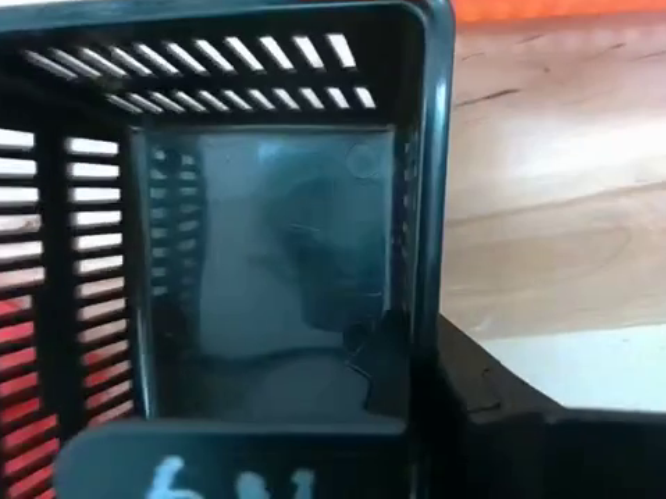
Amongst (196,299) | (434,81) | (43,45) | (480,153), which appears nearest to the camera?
(434,81)

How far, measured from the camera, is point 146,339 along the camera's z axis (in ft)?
0.532

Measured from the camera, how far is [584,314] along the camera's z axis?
12.1cm

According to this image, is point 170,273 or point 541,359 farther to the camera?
point 170,273

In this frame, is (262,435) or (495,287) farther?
(495,287)

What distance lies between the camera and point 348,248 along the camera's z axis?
0.141 metres

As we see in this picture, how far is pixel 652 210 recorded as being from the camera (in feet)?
0.368

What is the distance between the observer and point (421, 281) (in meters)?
0.082

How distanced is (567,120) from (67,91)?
0.135 metres

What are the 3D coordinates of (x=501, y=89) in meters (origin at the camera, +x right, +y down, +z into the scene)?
(0.047, -0.044, 0.121)

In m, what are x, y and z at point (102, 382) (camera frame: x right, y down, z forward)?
(-0.075, 0.044, 0.149)

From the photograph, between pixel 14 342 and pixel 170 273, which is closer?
pixel 14 342

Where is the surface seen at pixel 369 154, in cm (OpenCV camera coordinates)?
(1.1, -2.9, 13.5)

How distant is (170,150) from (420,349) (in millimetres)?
110

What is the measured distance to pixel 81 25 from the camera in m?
0.093

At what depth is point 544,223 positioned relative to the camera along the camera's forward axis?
0.399 feet

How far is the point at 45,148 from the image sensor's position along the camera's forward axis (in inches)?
5.04

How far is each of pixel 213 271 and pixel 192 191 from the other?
1.09 inches

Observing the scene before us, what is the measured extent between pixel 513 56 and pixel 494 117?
0.017m

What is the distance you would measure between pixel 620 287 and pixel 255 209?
11.0 centimetres

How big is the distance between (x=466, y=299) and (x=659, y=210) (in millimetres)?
56

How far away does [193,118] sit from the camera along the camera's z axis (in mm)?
145

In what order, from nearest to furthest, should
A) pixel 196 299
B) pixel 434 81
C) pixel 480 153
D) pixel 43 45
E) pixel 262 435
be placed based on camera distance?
pixel 262 435
pixel 434 81
pixel 43 45
pixel 480 153
pixel 196 299
